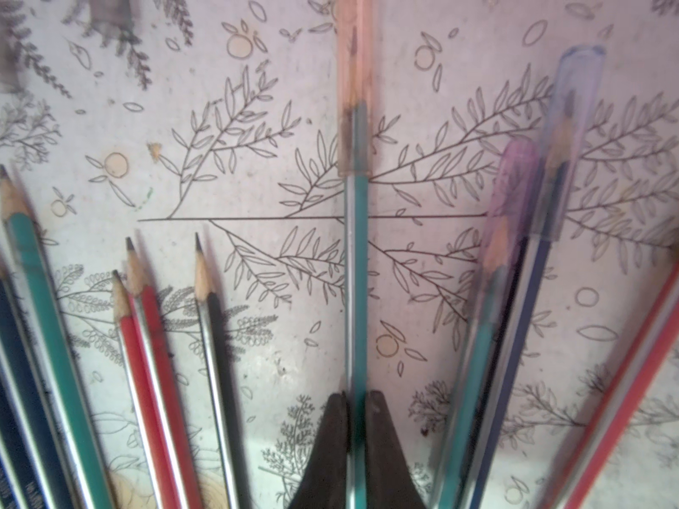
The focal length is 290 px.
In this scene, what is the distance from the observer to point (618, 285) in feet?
0.268

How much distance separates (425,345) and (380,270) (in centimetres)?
2.8

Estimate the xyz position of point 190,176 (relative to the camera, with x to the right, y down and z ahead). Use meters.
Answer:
(-0.049, -0.024, 0.098)

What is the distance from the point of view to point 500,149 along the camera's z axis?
0.269ft

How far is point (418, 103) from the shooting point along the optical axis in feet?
0.276

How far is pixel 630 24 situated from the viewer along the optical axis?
0.239 ft

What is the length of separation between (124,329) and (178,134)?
64mm

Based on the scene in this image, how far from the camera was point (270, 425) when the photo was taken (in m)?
0.106

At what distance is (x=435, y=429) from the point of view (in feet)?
0.317

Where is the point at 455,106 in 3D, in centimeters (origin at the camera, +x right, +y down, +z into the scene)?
(3.5, -4.1, 8.2)

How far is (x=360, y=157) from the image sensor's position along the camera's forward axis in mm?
86

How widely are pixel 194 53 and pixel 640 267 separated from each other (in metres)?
0.150

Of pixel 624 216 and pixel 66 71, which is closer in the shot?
pixel 624 216

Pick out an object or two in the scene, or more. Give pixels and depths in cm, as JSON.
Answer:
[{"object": "pale orange protective cover", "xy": [354, 88], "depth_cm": 8.4}, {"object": "teal pencil", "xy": [358, 282], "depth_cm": 9.1}]

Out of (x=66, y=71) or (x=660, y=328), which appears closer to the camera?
(x=660, y=328)

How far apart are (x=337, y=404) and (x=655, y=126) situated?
11.8 cm

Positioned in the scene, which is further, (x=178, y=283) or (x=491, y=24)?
(x=178, y=283)

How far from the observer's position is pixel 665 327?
0.249ft
